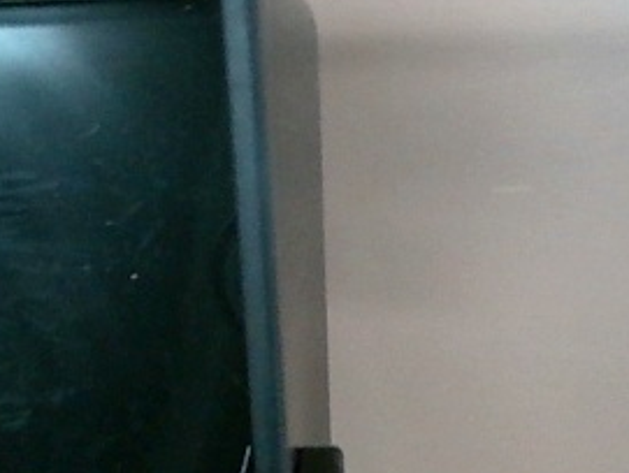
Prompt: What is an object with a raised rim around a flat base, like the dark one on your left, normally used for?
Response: A tray-like object such as that is normally used for holding or carrying things.

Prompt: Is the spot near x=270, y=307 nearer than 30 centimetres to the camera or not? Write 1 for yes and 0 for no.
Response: 1

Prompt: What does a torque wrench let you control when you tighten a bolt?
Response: How tightly it's turned

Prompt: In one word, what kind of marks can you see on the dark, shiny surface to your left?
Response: Scratches

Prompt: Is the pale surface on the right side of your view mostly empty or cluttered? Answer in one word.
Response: Empty

